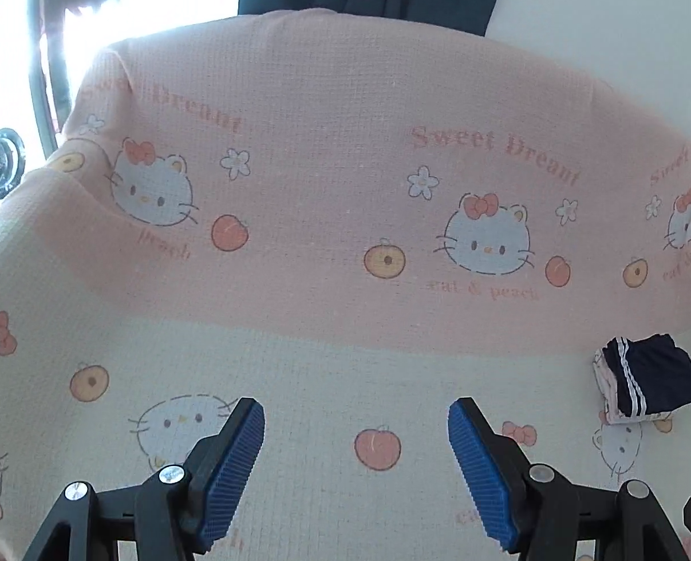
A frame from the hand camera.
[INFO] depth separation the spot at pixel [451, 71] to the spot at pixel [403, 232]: 4.6 inches
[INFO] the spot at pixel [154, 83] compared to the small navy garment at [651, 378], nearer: the small navy garment at [651, 378]
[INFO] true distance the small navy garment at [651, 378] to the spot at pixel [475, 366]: 12.2 inches
